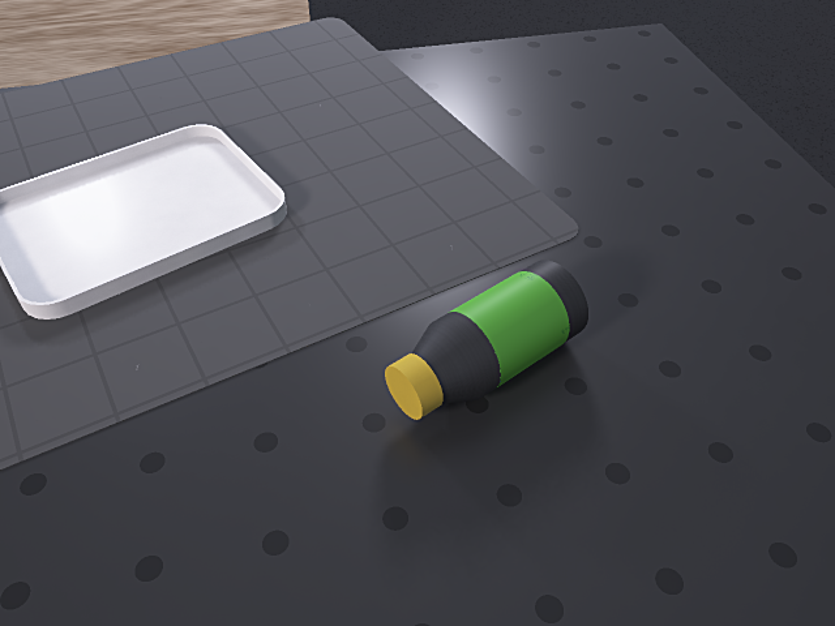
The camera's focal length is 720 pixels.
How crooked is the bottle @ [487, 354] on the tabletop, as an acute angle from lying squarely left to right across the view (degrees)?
Approx. 38 degrees
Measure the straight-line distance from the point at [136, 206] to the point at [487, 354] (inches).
Approx. 11 in
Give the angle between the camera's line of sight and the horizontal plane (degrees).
Approx. 46 degrees
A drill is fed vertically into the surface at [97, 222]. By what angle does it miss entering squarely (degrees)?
Approx. 0 degrees
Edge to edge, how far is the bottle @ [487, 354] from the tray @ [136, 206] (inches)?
Approx. 6 in
